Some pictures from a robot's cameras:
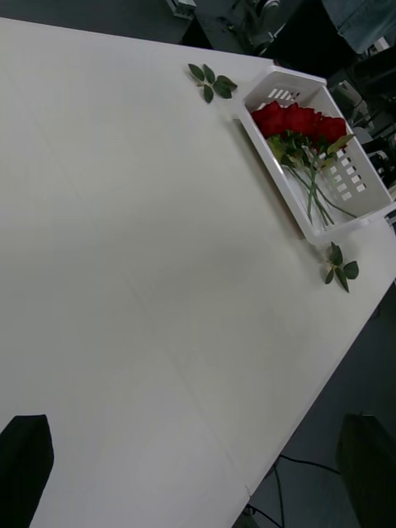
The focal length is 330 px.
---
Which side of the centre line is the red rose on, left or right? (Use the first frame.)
right

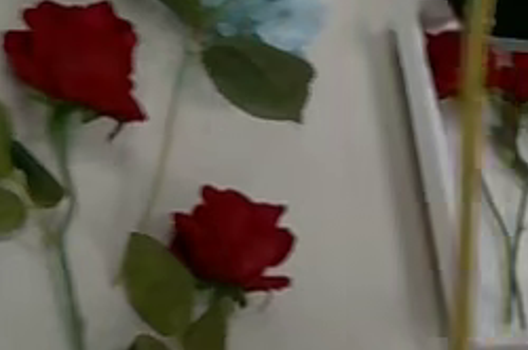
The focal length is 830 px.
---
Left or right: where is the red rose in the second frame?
left

